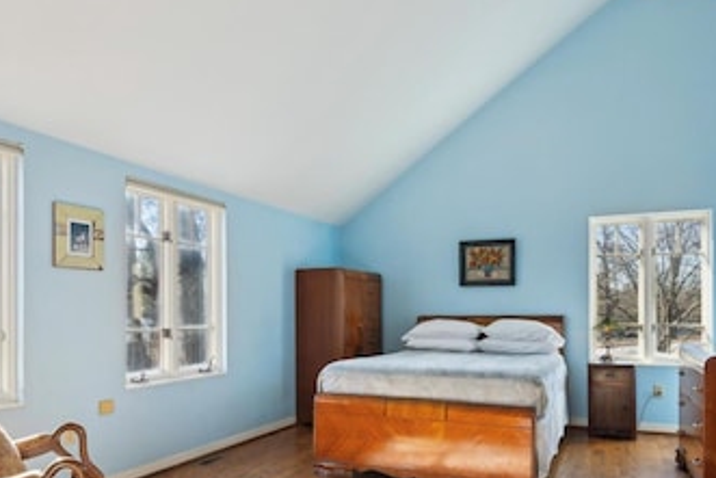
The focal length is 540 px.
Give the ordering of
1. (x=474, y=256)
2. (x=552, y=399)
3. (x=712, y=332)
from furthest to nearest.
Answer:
(x=474, y=256)
(x=712, y=332)
(x=552, y=399)

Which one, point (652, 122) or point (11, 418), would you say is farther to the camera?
point (652, 122)

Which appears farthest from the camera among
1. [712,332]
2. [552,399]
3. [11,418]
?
[712,332]

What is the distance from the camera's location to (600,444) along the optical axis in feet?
14.3

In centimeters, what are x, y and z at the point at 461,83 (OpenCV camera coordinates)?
(95, -137, 514)

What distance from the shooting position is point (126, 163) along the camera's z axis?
3822 mm

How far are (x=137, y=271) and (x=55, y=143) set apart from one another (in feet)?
3.27

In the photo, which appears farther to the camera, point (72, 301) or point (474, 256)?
point (474, 256)

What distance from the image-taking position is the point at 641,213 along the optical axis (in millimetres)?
5057

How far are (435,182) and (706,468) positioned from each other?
12.4ft

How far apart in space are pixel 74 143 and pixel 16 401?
1.58m

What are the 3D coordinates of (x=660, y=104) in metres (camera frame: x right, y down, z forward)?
(2.79, -1.19, 5.15)

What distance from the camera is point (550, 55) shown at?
222 inches

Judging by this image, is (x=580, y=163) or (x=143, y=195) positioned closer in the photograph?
(x=143, y=195)

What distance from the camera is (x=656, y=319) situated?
16.1 ft

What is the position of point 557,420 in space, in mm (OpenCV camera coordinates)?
(1452, 1339, 3797)

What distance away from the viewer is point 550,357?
14.1 ft

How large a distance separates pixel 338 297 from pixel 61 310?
2.52 metres

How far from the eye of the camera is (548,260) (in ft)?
17.6

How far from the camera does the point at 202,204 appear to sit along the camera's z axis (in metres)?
4.46

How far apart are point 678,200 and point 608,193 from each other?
1.91 feet

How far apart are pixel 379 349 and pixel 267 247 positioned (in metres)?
1.72

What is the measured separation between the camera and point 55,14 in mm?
2659
